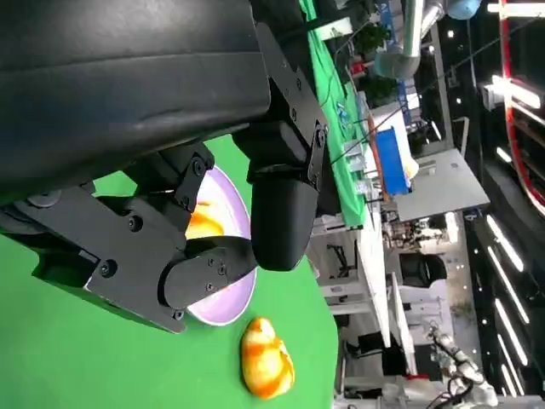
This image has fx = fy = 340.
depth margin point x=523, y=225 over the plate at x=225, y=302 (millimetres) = 3588
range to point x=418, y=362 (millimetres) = 2805
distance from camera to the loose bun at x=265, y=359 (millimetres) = 427
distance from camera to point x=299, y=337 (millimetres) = 628
